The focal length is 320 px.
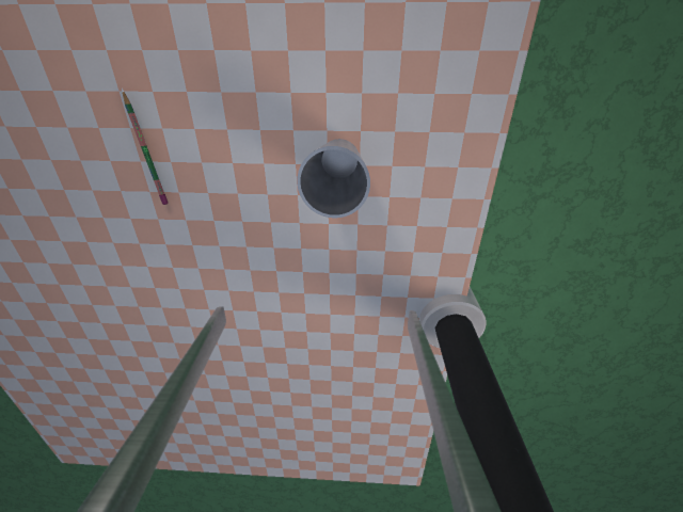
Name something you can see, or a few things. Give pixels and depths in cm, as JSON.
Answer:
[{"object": "cup", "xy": [334, 179], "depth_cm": 36.7}, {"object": "pencil", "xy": [144, 148], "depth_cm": 36.5}]

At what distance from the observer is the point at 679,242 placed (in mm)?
1252

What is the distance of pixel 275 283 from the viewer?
456 millimetres

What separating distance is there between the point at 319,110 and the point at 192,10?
0.15 m

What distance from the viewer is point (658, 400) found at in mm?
1700

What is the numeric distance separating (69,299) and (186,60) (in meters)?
0.41

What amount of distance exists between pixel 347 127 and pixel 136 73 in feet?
0.74

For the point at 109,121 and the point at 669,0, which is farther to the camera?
the point at 669,0

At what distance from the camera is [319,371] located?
544 millimetres

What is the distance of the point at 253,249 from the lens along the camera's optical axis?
430mm

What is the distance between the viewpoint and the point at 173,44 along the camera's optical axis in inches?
12.51

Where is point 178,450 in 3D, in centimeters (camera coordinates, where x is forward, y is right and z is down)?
(69.4, -35.2, 42.2)

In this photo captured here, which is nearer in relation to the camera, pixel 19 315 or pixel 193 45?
pixel 193 45

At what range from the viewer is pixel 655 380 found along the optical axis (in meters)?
1.63

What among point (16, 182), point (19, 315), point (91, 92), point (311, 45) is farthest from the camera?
point (19, 315)

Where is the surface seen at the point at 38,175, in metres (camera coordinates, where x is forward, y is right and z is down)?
(0.395, -0.373, -0.099)

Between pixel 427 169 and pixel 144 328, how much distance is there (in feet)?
1.61

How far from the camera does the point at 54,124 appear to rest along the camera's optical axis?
1.191 ft
